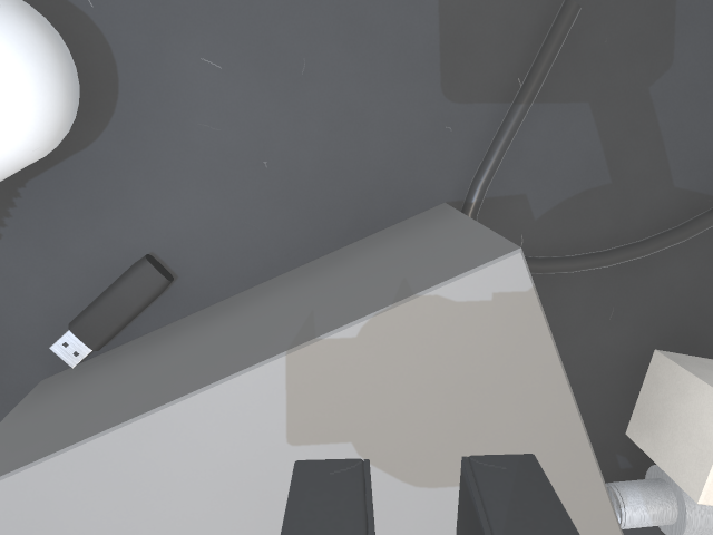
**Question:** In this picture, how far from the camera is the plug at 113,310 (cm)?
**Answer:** 22.3

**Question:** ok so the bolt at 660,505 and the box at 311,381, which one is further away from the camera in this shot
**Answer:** bolt

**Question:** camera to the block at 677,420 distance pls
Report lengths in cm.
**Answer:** 23.6

